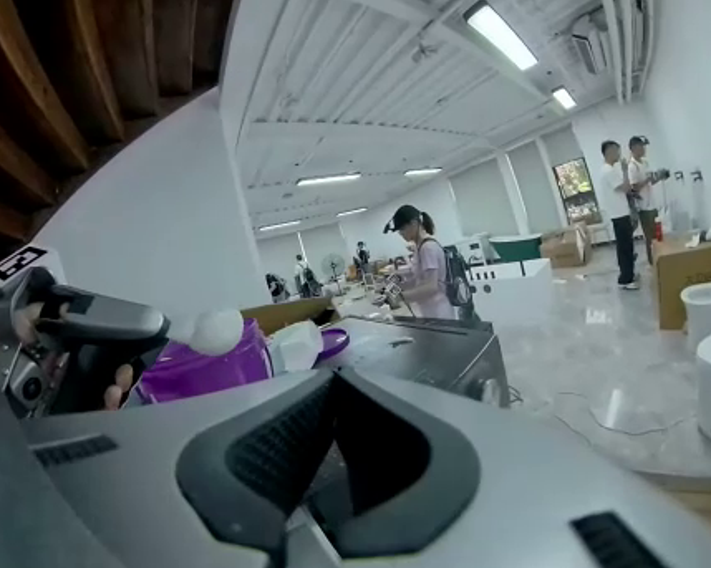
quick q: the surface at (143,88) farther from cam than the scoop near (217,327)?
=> yes
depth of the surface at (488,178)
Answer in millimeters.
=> around 4475 millimeters
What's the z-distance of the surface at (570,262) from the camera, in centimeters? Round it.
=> around 345 centimeters
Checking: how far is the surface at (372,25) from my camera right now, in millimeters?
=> around 1255 millimeters
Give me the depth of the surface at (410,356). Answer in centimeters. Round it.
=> around 46 centimeters
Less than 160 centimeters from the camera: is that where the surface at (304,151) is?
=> no
